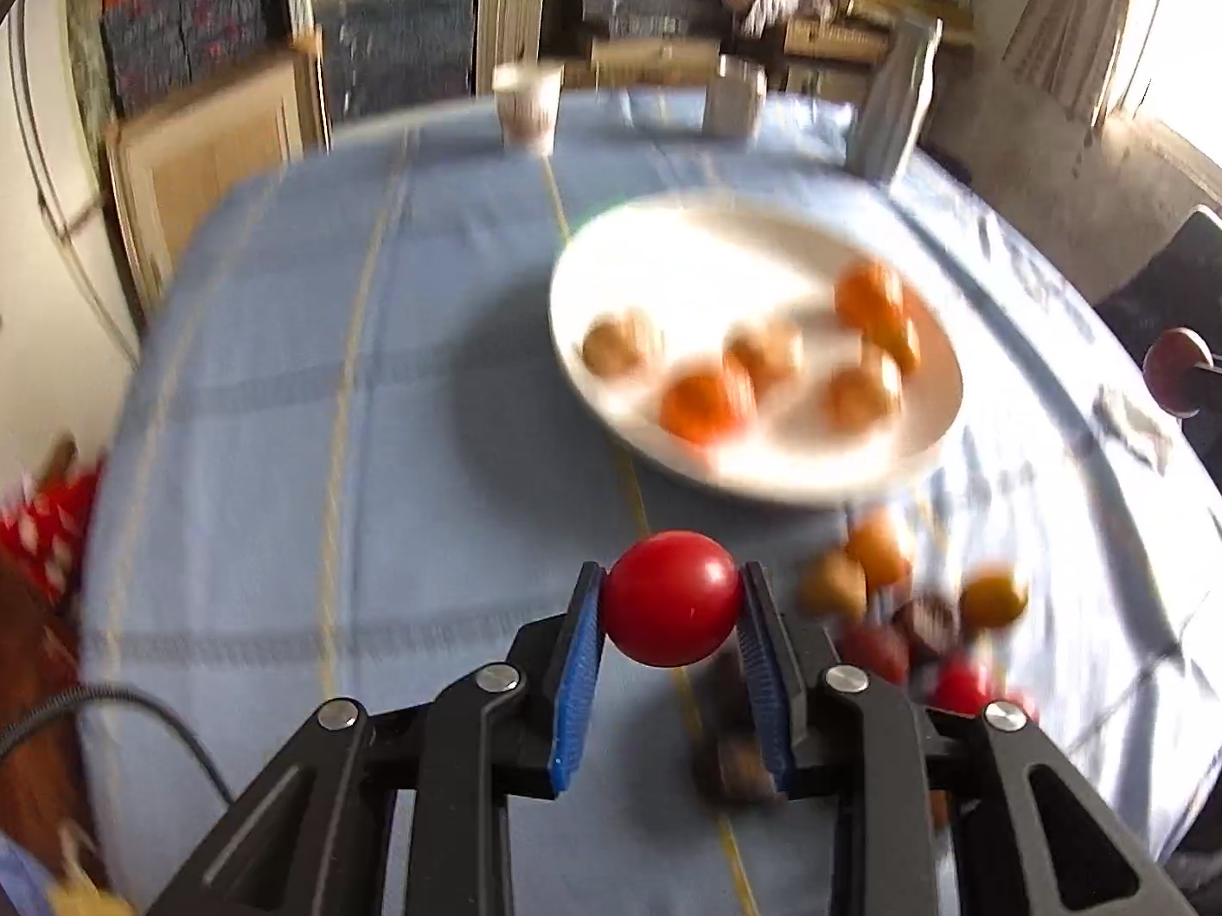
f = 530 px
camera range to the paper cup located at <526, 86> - 0.411 metres
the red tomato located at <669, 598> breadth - 0.030 metres
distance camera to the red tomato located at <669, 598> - 0.105 metres
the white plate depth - 0.362 metres
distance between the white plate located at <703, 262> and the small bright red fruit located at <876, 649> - 0.279 metres
